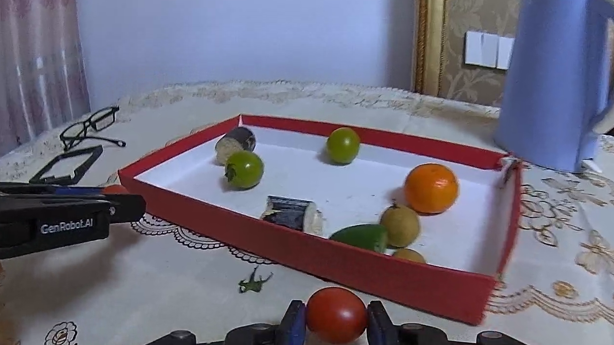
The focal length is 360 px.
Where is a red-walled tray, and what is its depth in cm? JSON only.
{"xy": [465, 244], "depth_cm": 25.0}
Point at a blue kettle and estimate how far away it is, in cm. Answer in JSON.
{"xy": [559, 102], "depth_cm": 34.5}
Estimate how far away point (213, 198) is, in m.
0.306
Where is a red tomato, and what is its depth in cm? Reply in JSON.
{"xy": [335, 310], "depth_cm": 12.8}
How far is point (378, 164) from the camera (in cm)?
36.2
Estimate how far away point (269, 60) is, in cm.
100.5
